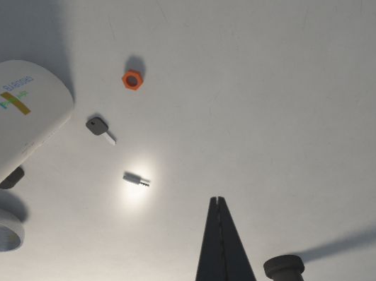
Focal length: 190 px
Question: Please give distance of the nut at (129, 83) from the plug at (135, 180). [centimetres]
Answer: 13.4 cm

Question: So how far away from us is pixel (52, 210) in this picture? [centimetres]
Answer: 30.7 cm

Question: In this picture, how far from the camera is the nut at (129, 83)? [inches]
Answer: 7.2 in

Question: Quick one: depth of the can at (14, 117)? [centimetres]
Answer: 13.5 cm

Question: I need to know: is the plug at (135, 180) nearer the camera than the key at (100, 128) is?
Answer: no

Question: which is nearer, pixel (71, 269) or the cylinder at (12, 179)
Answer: the cylinder at (12, 179)

